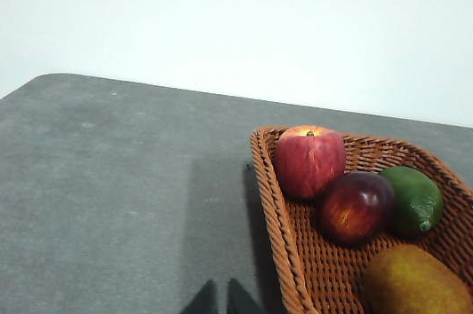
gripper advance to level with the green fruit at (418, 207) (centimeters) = 21
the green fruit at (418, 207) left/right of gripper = right
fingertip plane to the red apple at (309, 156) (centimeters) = 25
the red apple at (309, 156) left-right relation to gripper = right
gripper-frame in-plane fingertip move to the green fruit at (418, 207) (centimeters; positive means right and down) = (17, 6)
